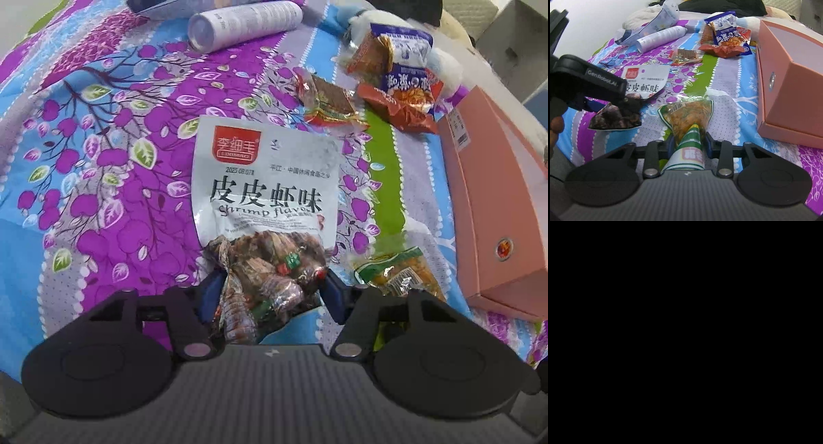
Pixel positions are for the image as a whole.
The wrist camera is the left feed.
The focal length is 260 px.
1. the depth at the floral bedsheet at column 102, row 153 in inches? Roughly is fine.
7 in
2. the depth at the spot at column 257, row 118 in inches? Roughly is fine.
9 in
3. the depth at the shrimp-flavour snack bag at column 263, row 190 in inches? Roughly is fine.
7 in
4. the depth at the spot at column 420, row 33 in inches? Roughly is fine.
11 in
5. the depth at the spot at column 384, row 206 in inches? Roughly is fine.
9 in
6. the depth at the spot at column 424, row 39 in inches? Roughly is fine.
11 in
